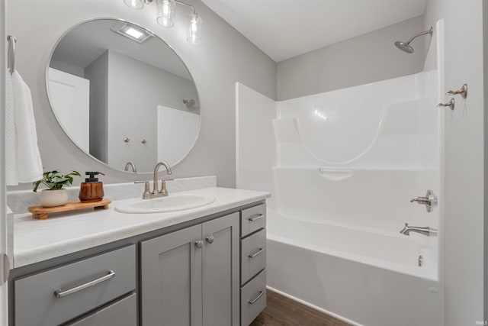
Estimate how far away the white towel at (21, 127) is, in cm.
66.5
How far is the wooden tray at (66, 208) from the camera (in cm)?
87.0
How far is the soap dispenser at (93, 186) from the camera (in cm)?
98.5
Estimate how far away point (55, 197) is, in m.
0.857
